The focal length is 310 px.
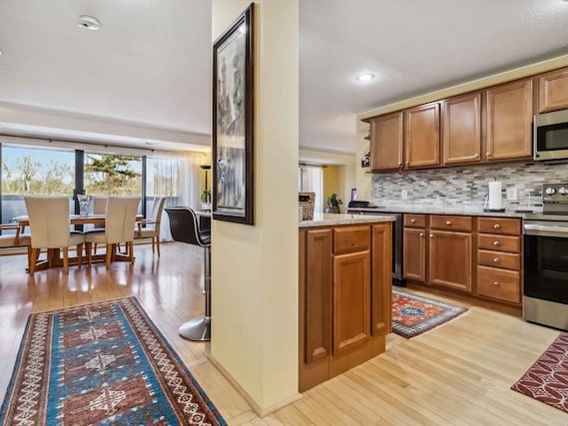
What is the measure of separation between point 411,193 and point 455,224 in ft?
3.28

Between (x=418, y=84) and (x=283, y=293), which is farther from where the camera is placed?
(x=418, y=84)

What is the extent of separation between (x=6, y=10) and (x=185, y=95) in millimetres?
1873

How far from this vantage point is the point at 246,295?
1.52 meters

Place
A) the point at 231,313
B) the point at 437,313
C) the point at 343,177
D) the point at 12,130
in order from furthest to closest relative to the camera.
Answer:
1. the point at 343,177
2. the point at 12,130
3. the point at 437,313
4. the point at 231,313

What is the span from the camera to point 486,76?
315 cm

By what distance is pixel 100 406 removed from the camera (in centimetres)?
144

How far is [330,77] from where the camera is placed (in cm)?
327

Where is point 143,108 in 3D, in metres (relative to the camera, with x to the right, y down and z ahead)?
(-1.98, -1.47, 4.37)

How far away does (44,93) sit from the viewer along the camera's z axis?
3757mm

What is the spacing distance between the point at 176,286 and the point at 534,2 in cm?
380

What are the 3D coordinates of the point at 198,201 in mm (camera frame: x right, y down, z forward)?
(-2006, -280, 7264)

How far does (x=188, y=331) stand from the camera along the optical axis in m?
2.23

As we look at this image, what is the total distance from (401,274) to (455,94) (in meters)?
1.99

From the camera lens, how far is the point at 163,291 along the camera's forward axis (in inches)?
127

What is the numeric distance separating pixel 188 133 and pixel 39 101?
2.39 metres

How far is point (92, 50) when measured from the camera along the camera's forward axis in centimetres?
268

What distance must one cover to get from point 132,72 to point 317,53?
188 centimetres

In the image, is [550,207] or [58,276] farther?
[58,276]

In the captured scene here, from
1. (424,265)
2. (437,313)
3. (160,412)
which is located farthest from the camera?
(424,265)

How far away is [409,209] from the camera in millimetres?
3600

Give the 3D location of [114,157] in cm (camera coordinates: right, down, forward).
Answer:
(-357, -117, 651)

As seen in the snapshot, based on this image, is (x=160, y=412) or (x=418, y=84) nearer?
(x=160, y=412)
